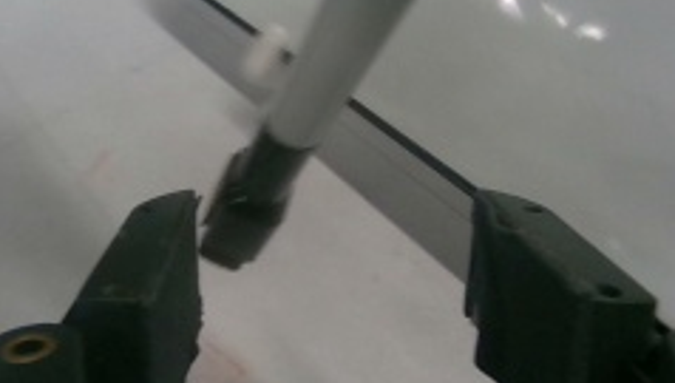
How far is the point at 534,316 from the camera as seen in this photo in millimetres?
85

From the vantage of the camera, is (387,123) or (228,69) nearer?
(387,123)

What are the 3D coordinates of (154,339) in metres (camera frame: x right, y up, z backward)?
(-0.021, -0.017, -0.070)

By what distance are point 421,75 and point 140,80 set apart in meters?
0.140

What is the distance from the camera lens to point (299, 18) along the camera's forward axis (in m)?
0.217

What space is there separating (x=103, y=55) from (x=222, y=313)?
0.520 ft

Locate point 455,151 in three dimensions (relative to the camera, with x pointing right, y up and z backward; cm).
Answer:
(3.2, 1.1, -17.6)

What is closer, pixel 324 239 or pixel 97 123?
pixel 324 239

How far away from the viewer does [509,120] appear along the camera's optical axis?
16.8cm

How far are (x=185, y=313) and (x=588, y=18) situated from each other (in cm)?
12.7

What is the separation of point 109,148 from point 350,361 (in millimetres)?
135

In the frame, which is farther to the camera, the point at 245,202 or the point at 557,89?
the point at 557,89

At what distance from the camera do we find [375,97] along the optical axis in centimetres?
19.4

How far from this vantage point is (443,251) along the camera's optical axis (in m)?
0.196

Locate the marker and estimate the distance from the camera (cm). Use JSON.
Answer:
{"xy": [361, 21], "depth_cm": 8.1}

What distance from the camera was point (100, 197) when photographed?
22.7cm

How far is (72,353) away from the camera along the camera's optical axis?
63 mm

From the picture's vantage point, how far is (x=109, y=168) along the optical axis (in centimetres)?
23.6
